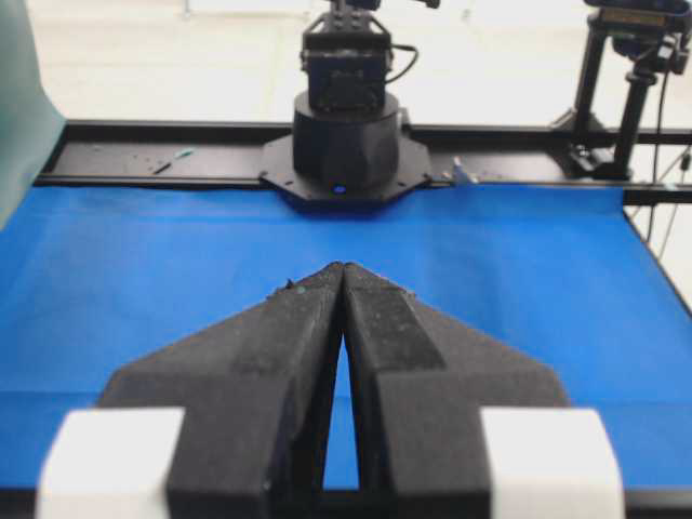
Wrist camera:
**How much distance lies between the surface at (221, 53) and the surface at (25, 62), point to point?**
~2355 millimeters.

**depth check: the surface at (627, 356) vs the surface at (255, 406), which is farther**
The surface at (627, 356).

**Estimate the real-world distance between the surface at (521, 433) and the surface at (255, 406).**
~33 millimeters.

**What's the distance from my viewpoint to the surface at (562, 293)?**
~652 millimeters.

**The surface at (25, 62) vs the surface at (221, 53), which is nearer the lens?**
The surface at (25, 62).

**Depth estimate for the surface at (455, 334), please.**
~108 millimeters.

